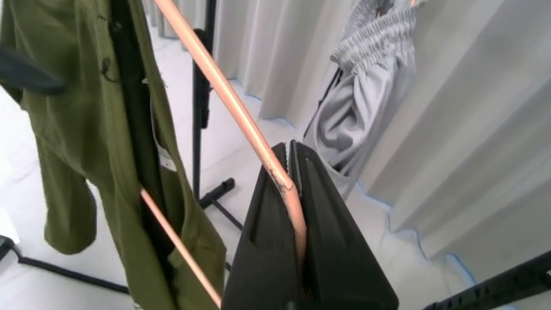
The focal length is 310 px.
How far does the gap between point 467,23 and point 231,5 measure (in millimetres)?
991

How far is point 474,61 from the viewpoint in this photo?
90.2 centimetres

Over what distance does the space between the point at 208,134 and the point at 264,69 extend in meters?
0.43

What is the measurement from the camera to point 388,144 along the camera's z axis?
1240 millimetres

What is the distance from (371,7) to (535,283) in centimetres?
45.1

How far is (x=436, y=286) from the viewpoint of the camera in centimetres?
118.9

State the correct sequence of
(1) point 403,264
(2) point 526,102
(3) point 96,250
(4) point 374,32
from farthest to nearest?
1. (1) point 403,264
2. (3) point 96,250
3. (2) point 526,102
4. (4) point 374,32

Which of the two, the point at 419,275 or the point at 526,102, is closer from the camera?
the point at 526,102

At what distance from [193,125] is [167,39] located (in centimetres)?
129.9

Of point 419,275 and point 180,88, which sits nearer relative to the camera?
point 419,275

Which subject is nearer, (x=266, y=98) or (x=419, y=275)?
(x=419, y=275)

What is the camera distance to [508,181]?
0.95 metres

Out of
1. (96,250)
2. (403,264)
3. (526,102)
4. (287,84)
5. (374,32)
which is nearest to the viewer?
(374,32)

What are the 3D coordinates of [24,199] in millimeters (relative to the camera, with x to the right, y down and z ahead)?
(-919, 162, 1063)

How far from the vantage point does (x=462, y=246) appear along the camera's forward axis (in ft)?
3.85

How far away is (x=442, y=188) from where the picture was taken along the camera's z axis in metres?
1.08

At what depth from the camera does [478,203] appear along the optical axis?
1038 millimetres

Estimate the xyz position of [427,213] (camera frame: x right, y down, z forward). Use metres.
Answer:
(0.578, 0.223, 1.183)

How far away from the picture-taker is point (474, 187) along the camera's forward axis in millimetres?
1035

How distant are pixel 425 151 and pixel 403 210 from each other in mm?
255

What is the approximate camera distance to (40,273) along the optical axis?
92.5 cm

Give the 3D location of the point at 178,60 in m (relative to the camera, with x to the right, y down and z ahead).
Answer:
(-0.578, -0.561, 1.796)

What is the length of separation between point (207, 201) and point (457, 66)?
976mm
